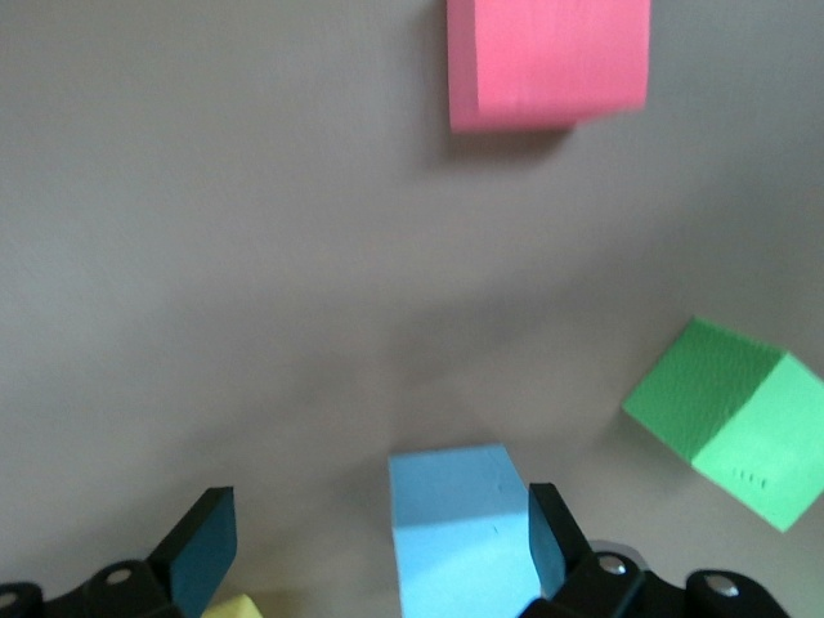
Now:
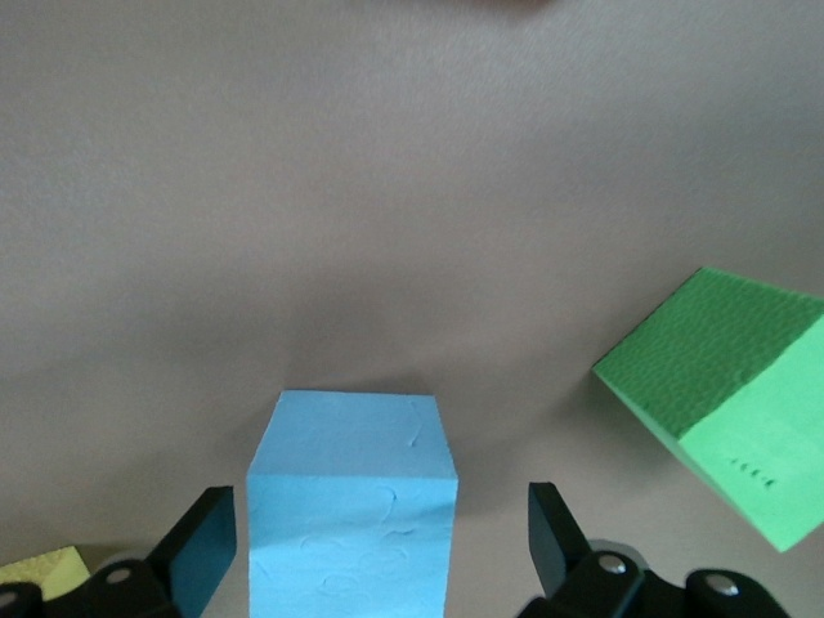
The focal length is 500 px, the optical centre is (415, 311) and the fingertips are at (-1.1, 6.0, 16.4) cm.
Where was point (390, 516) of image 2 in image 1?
[496, 545]
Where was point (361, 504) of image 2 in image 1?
[473, 539]
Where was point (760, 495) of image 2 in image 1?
[758, 492]
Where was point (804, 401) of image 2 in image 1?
[777, 422]
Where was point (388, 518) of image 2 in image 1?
[494, 546]
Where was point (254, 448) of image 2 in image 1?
[387, 507]
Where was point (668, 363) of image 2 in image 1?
[677, 400]
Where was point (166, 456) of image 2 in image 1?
[309, 517]
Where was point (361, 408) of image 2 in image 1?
[452, 464]
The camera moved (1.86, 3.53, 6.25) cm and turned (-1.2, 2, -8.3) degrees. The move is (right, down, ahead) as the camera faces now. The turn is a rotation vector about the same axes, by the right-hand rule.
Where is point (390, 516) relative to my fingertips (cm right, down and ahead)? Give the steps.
Same point in image 1: (496, 545)
Lens distortion: small
Without the rotation = (496, 545) rotated by (1.2, -2, 8.3) degrees = (444, 539)
Shift in x = 444 − 390 = 54 px
Pixels from centre = 444 − 415 = 29 px
Depth = (focal length × move right − pixels from centre × move ahead) ÷ shift = (500 × 1.86 − 29 × 6.25) ÷ 54 = (930 − 181.25) ÷ 54 = 748.75 ÷ 54 = 13.9 cm
Right of the camera = (x − centre x) × depth ÷ focal length = (390 − 415) × 13.9 ÷ 500 = -0.7 cm
Down from the camera = (y − centre y) × depth ÷ focal length = (516 − 311) × 13.9 ÷ 500 = 5.7 cm
Offset = (right, down, depth) − fingertips = (-0.7, 5.7, 13.9) − (-1.1, 6.0, 16.4) = (0.4, -0.3, -2.5) cm
Between the fingers? yes
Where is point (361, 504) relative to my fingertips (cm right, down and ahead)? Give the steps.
Same point in image 1: (473, 539)
Lens distortion: small
Without the rotation = (473, 539) rotated by (1.2, -2, 8.3) degrees = (423, 531)
Shift in x = 423 − 361 = 62 px
Pixels from centre = 423 − 415 = 8 px
Depth = (focal length × move right − pixels from centre × move ahead) ÷ shift = (500 × 1.86 − 8 × 6.25) ÷ 62 = (930 − 50) ÷ 62 = 880 ÷ 62 = 14.2 cm
Right of the camera = (x − centre x) × depth ÷ focal length = (361 − 415) × 14.2 ÷ 500 = -1.5 cm
Down from the camera = (y − centre y) × depth ÷ focal length = (504 − 311) × 14.2 ÷ 500 = 5.5 cm
Offset = (right, down, depth) − fingertips = (-1.5, 5.5, 14.2) − (-1.1, 6.0, 16.4) = (-0.4, -0.5, -2.2) cm
Between the fingers? yes
